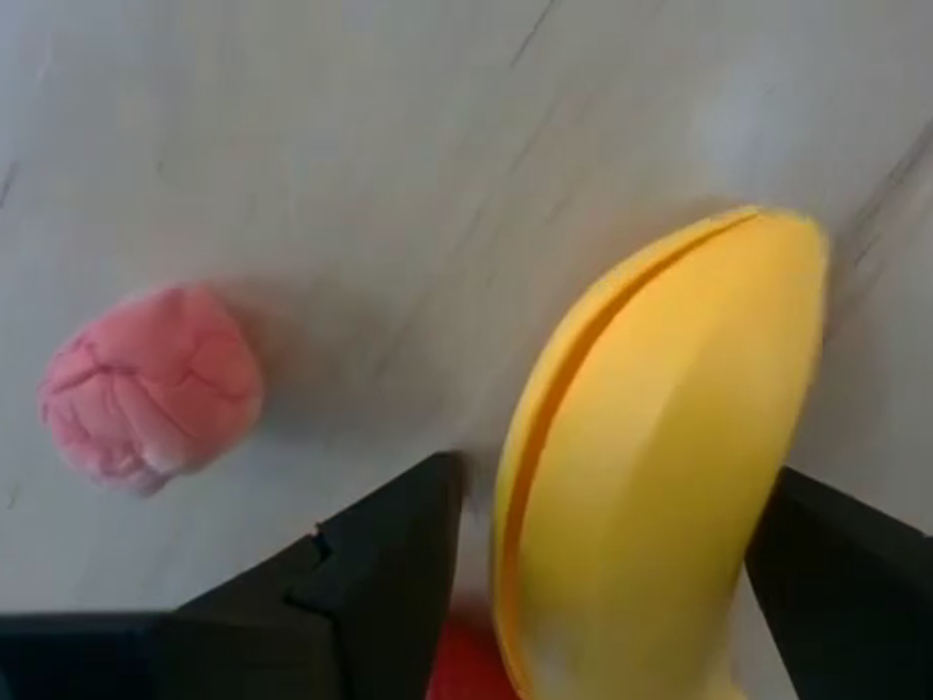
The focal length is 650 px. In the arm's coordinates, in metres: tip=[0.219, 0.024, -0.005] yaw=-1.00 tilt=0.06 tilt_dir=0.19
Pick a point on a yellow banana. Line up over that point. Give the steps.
Yellow banana: at (663, 462)
Going straight down, the gripper lands at: (599, 480)
Error right in the picture ≈ 0.004 m
Error up in the picture ≈ 0.017 m
Picture right, in the arm's axes = (cos(yaw), sin(yaw)) = (cos(-1.00), sin(-1.00)) = (0.540, -0.841)
Picture up, in the arm's axes = (-sin(yaw), cos(yaw)) = (0.841, 0.540)
Move = error right × picture right + error up × picture up = 0.004 × (0.540, -0.841) + 0.017 × (0.841, 0.540) = (0.016, 0.006) m
New position = tip + move = (0.219, 0.024) + (0.016, 0.006) = (0.235, 0.030) m
Distance to move = √(0.016² + 0.006²) = 0.017 m
Lined up to begin with (within 0.02 m)? 0.017 < 0.02, so yes
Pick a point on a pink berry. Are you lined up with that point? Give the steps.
Pink berry: at (155, 386)
Going straight down, the gripper lands at: (599, 480)
Error right in the picture ≈ -0.059 m
Error up in the picture ≈ 0.024 m
Picture right, in the arm's axes = (cos(yaw), sin(yaw)) = (cos(-1.00), sin(-1.00)) = (0.540, -0.841)
Picture up, in the arm's axes = (-sin(yaw), cos(yaw)) = (0.841, 0.540)
Move = error right × picture right + error up × picture up = -0.059 × (0.540, -0.841) + 0.024 × (0.841, 0.540) = (-0.012, 0.063) m
New position = tip + move = (0.219, 0.024) + (-0.012, 0.063) = (0.207, 0.087) m
Distance to move = √((-0.012)² + 0.063²) = 0.064 m
Lined up (within 0.02 m)? 0.064 ≥ 0.02, so no
